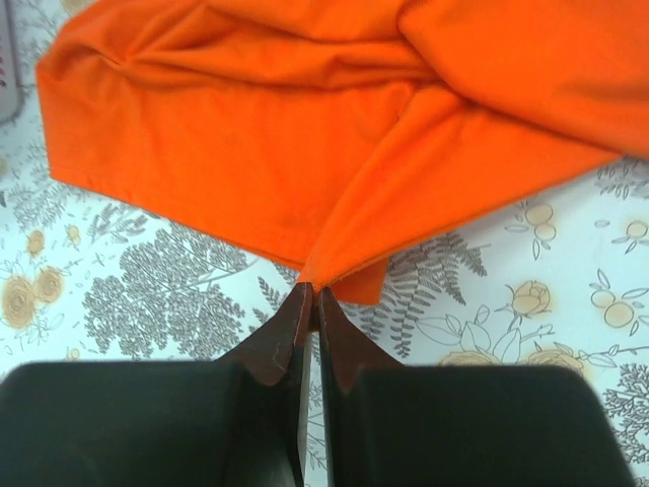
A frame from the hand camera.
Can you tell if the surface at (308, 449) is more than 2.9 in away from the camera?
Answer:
Yes.
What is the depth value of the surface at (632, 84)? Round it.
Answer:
That's 17 cm.
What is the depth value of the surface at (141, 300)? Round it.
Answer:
The camera is 29 cm from the surface at (141, 300).
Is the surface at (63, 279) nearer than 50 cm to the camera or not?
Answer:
Yes.
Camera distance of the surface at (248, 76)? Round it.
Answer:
Close to 25 cm.
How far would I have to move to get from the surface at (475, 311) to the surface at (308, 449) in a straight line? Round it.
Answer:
It's about 14 cm.
